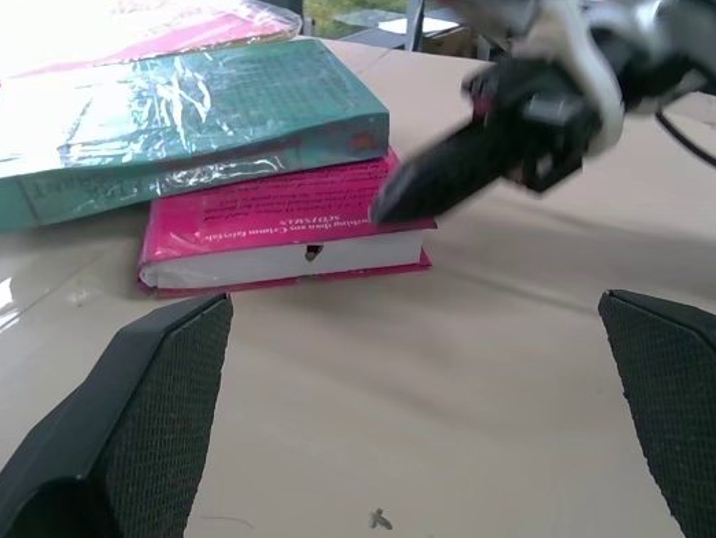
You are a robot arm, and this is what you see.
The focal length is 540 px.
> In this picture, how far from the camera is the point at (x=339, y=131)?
33.3 cm
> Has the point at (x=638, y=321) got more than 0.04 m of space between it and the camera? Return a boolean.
True
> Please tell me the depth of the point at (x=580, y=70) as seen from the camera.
23.4 cm
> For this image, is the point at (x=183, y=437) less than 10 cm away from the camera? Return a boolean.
True
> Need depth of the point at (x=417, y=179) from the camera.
26.2 cm
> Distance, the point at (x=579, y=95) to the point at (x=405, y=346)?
13.9 cm
